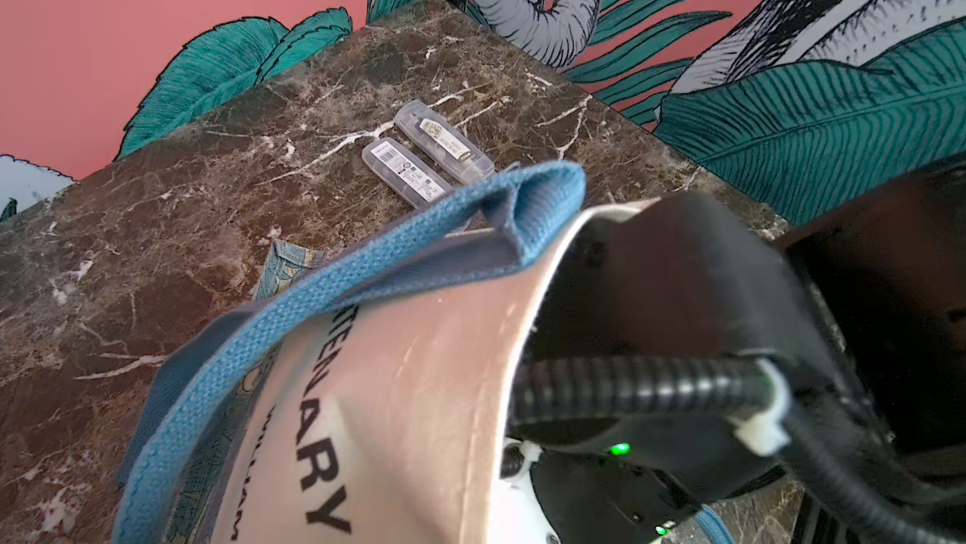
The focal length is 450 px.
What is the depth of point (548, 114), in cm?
60.3
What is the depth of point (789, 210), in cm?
65.2
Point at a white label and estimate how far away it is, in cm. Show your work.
Position in the image: (433, 128)
Endpoints: (422, 120), (470, 159)
Span in the image = √((470 − 422)² + (159 − 120)²) = 62 px
Physical span ≈ 7.6 cm
Depth = focal length × physical span / span in the image = 450 × 7.6 / 62 = 55.2 cm
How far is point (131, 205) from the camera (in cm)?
43.9
